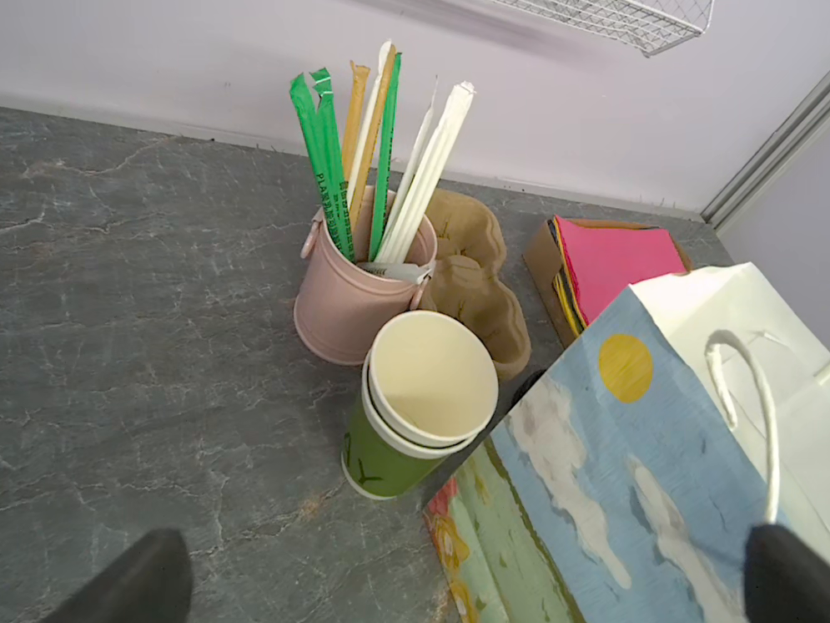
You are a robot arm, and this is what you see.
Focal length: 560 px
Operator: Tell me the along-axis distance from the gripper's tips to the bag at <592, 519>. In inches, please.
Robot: About 5.4 in.
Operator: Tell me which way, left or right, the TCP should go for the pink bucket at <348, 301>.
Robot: Left.
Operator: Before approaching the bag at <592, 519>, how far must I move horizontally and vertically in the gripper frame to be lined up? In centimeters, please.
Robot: Right: 7.3 cm; down: 16.0 cm.
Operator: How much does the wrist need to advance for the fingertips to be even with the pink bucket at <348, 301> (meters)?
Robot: About 0.315 m.
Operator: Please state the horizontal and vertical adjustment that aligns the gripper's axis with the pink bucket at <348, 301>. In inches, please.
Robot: Left: 3.1 in; down: 5.8 in.
